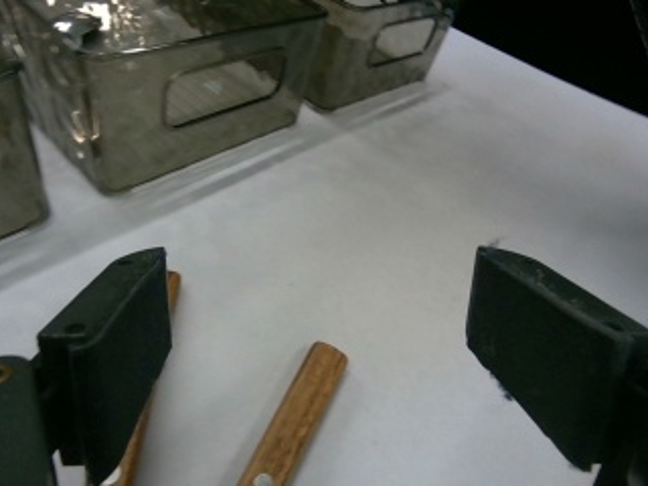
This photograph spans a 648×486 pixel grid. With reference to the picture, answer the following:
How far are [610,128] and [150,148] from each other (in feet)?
1.43

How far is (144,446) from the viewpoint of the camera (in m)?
0.15

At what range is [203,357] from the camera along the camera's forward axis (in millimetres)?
175

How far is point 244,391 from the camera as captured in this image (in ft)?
0.56

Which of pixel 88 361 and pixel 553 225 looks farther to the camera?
pixel 553 225

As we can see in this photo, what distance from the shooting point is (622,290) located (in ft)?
0.91

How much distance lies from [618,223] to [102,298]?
1.161 ft

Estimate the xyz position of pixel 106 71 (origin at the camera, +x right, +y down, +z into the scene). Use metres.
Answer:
(-0.089, -0.070, 0.173)

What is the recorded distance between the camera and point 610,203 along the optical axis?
1.133 ft

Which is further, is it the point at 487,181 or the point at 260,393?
the point at 487,181

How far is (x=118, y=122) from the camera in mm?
194

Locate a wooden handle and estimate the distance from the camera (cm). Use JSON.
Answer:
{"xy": [296, 412], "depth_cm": 16.1}

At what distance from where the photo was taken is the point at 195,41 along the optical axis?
0.20 metres

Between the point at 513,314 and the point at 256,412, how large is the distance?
12.0 centimetres

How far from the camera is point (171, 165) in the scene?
0.24 m

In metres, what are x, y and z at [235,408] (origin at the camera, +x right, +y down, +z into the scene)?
(-0.034, 0.063, 0.165)

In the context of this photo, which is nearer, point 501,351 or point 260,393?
point 501,351

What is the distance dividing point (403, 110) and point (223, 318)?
254 millimetres
